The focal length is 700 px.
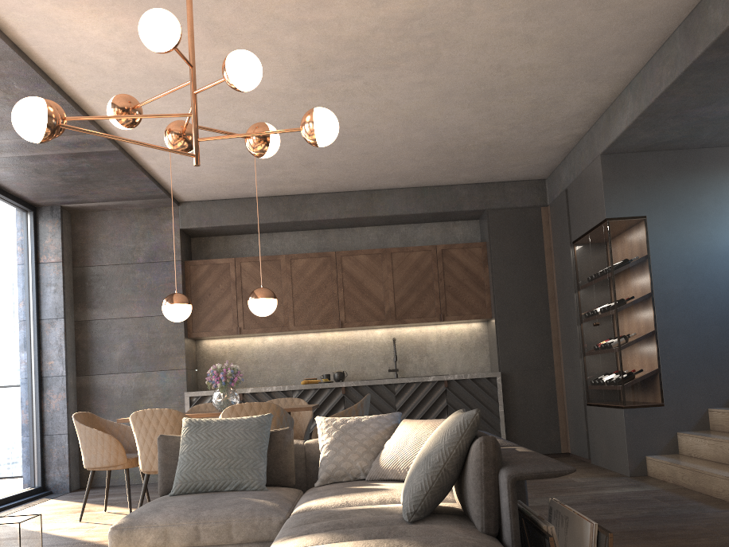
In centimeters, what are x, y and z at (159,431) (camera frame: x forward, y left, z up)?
(477, 141, -108)

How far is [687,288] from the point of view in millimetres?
5976

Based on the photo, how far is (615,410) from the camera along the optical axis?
5997 millimetres

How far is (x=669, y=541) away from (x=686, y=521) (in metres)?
0.52

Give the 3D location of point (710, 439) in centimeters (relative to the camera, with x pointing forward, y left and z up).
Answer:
(522, -262, -126)

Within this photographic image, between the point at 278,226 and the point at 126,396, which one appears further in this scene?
the point at 278,226

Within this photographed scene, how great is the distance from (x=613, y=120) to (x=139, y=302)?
511cm

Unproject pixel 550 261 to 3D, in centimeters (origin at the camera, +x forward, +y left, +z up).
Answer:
(774, -204, 13)

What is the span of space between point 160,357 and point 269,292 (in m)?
2.53

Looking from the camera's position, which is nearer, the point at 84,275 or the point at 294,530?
the point at 294,530

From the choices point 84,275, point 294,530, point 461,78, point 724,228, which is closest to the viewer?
point 294,530

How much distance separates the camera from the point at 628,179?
6129 mm

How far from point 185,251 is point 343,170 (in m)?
2.14

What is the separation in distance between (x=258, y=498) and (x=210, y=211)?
16.2 ft

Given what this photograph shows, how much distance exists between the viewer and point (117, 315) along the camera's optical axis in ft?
25.2

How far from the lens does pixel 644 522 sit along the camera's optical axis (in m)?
3.98

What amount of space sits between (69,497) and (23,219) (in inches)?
113

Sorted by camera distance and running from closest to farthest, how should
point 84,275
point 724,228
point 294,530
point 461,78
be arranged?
point 294,530, point 461,78, point 724,228, point 84,275

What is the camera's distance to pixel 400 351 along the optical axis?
8095 millimetres

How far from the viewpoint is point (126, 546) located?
3.16 m

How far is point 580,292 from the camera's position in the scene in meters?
6.89

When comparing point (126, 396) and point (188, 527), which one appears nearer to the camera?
point (188, 527)

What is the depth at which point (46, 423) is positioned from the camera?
23.6ft
